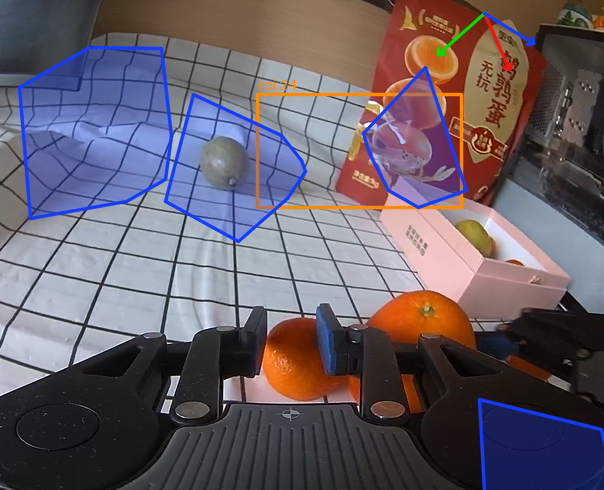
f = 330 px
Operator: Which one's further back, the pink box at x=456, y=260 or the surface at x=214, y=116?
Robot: surface at x=214, y=116
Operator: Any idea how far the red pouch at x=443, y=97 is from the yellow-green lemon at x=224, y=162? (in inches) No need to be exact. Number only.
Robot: 12
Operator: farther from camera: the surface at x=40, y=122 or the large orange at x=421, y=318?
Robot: surface at x=40, y=122
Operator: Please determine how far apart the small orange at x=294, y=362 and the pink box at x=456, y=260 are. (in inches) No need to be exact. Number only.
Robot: 8
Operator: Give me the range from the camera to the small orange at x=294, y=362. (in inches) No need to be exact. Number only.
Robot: 6
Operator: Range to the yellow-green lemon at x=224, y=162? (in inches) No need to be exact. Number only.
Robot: 14
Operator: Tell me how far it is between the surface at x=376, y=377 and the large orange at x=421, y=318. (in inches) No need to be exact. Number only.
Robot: 3
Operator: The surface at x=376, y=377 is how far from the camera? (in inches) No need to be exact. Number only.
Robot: 3
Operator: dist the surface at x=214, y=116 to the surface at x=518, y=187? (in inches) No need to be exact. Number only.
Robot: 19
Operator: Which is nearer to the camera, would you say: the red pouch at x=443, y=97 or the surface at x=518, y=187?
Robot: red pouch at x=443, y=97
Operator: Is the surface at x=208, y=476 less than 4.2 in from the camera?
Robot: Yes
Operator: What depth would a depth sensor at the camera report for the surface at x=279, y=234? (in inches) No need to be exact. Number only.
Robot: 13
